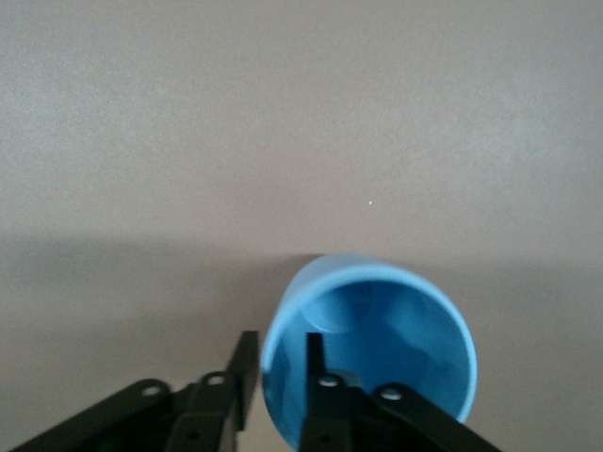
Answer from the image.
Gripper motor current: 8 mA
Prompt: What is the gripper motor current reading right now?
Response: The gripper motor current is 8 mA.

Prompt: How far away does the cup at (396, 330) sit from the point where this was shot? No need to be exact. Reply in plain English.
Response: From the lens, the cup at (396, 330) is about 8 inches away.

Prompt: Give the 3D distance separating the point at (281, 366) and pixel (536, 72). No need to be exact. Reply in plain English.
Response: The real-world distance between the point at (281, 366) and pixel (536, 72) is approximately 9 inches.

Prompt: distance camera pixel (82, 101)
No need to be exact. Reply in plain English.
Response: The distance from the camera to pixel (82, 101) is 8 inches.

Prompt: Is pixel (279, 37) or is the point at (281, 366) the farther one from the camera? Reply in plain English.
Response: As for pixel (279, 37) and the point at (281, 366), the farther away is pixel (279, 37).

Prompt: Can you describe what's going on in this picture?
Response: A light blue cup sits against a plain, greyish-beige surface, with its open end partly facing the camera. Two black gripper fingers reach in from the bottom edge, one on the left side of the cup and the other in front of its opening. Soft shadows fall across the surface around it.

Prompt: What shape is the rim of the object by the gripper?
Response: Round

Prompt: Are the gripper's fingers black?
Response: Yes, both of the gripper's fingers are black.

